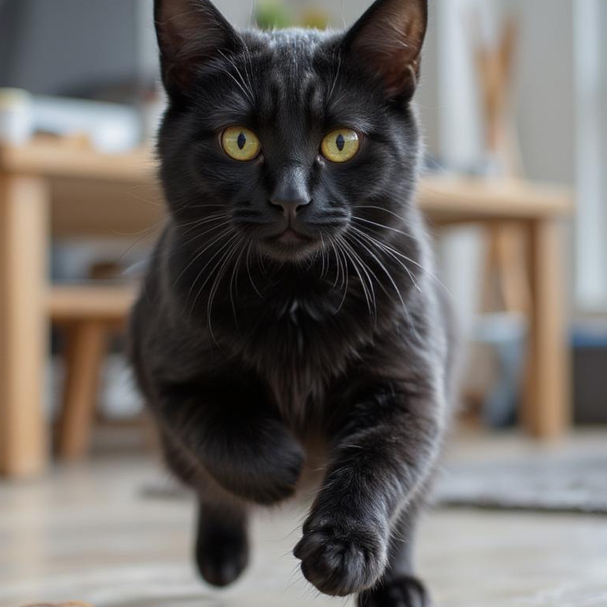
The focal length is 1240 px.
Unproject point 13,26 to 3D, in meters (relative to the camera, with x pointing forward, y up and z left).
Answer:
(4.97, 1.10, 1.15)

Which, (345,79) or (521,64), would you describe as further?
(521,64)

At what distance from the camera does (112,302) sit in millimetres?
3635

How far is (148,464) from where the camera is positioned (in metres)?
3.69

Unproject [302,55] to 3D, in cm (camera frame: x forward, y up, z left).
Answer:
(129, 26, 0)

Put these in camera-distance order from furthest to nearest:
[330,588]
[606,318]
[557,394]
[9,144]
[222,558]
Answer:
[606,318] → [557,394] → [9,144] → [222,558] → [330,588]

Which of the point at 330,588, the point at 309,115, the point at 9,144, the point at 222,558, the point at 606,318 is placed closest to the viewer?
the point at 330,588

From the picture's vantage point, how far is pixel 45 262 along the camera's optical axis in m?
3.27

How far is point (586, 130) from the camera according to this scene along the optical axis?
6.01 meters

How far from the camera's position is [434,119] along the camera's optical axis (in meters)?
5.86

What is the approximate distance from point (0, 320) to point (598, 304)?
3.57 metres

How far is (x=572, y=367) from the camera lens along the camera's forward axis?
538 centimetres

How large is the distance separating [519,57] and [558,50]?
0.20 metres

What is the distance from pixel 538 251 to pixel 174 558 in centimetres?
296

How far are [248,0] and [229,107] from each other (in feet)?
17.0

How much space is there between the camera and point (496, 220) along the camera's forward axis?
15.0 feet

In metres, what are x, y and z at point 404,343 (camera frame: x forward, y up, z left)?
(1.32, -0.04, -0.11)

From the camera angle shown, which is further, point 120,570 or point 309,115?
point 120,570

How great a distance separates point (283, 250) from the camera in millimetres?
1211

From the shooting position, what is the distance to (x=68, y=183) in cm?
338

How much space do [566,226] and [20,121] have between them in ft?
11.1

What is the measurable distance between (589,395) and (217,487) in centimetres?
424

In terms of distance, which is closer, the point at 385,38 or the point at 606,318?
the point at 385,38
